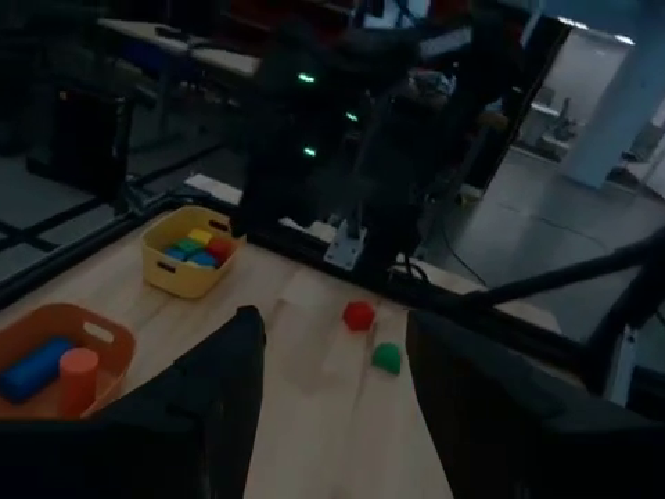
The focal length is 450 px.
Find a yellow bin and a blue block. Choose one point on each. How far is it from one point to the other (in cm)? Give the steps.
Yellow bin: at (184, 279), depth ≈ 56.4 cm
Blue block: at (31, 374), depth ≈ 38.7 cm
Offset in the image plane ≈ 11.5 cm
Depth offset = 56.4 - 38.7 = 17.7 cm
Total distance = sqrt(offset in the image plane^2 + depth offset^2) = sqrt(11.5^2 + 17.7^2) = 21.1 cm
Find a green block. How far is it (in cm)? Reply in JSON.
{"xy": [385, 358], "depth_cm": 57.3}
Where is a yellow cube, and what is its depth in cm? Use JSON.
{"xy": [201, 236], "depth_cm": 66.8}
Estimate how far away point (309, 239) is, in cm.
79.1
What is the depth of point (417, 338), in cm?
9.9
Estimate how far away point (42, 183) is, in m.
2.459
